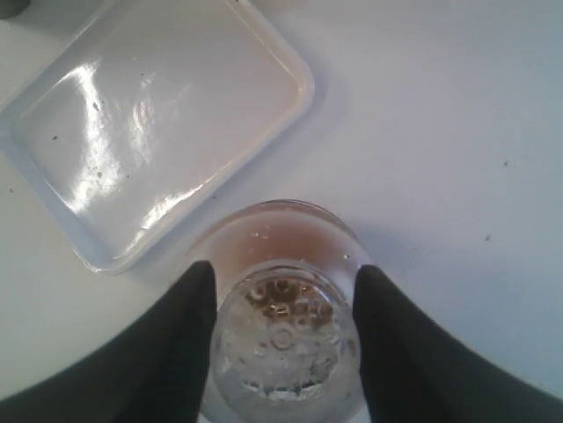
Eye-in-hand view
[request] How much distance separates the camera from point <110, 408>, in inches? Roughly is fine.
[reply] 2 inches
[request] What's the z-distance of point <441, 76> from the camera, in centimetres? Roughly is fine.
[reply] 34 centimetres
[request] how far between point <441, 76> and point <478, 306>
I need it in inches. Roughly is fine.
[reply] 7 inches
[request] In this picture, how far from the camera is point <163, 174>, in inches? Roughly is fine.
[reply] 14 inches
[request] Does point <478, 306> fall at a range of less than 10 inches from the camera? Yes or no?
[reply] No
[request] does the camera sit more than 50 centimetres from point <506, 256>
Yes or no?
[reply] No
